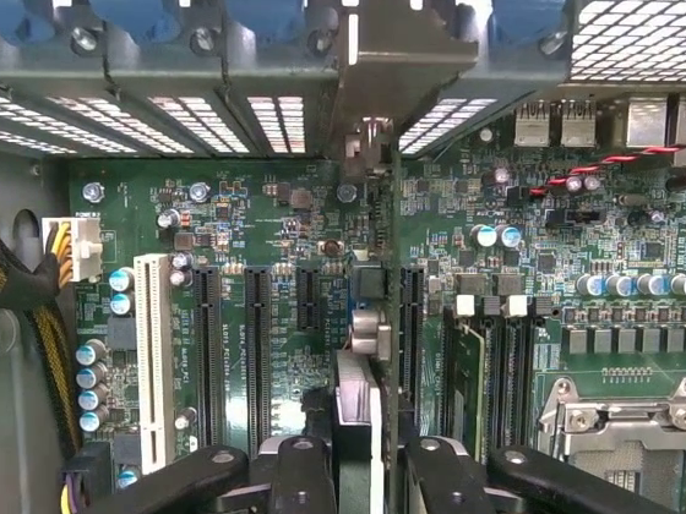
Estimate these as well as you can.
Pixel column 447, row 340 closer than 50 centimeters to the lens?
yes
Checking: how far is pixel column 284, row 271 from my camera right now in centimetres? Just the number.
19.5
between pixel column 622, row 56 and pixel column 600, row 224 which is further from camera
pixel column 600, row 224
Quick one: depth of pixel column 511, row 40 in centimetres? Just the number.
8.4
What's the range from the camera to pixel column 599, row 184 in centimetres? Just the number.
18.9
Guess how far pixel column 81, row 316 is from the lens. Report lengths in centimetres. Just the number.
19.1
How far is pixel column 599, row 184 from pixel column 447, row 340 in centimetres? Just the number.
8.5
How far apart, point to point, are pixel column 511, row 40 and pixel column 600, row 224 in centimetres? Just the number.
13.6
